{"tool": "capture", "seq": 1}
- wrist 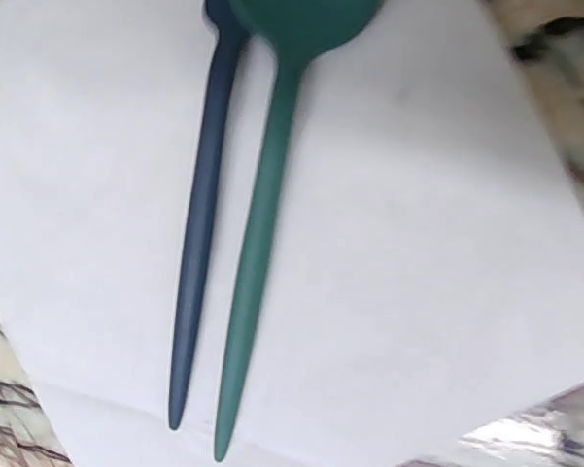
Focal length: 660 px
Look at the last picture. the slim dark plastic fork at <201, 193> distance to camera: 19 cm
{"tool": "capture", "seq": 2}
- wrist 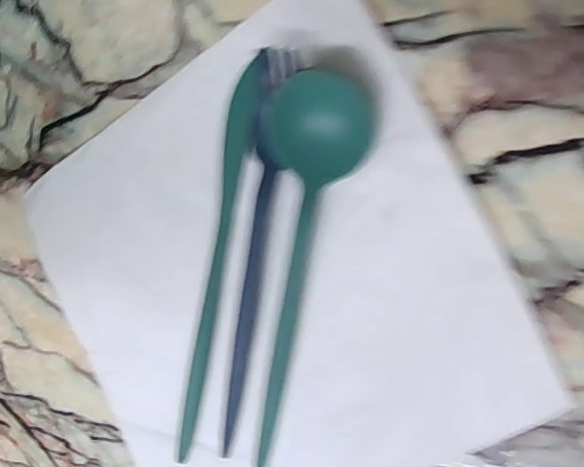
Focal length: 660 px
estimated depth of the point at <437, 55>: 23 cm
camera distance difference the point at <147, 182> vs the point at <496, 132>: 7 cm
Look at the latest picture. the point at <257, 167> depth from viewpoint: 26 cm
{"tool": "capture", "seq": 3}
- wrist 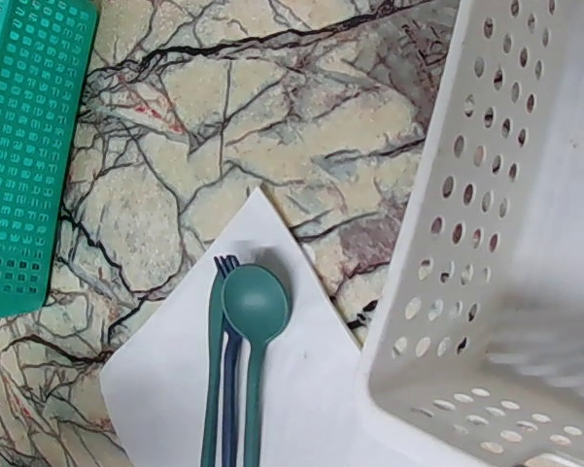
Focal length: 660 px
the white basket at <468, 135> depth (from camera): 22 cm
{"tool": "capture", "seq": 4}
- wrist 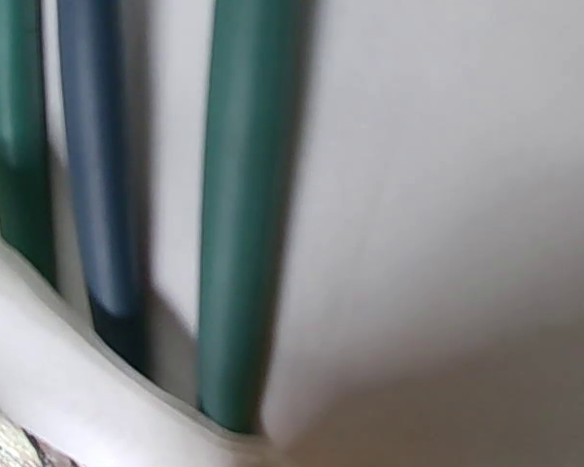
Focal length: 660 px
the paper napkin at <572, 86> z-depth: 5 cm
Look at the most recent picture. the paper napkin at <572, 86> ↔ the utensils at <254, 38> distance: 3 cm
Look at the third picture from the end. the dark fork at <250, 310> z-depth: 27 cm
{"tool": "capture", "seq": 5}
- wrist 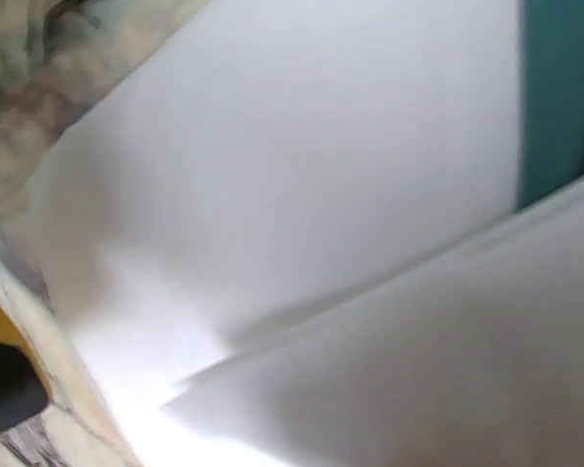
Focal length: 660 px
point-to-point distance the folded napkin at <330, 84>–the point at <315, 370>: 4 cm
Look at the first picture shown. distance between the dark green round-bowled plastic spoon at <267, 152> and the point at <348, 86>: 3 cm
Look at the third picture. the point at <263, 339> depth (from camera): 36 cm
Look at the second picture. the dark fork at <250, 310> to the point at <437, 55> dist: 13 cm
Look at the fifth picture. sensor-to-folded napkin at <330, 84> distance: 9 cm
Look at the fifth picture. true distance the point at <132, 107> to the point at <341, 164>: 5 cm
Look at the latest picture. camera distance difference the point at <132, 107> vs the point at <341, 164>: 3 cm
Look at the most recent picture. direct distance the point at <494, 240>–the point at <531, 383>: 2 cm
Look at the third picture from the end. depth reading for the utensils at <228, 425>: 37 cm
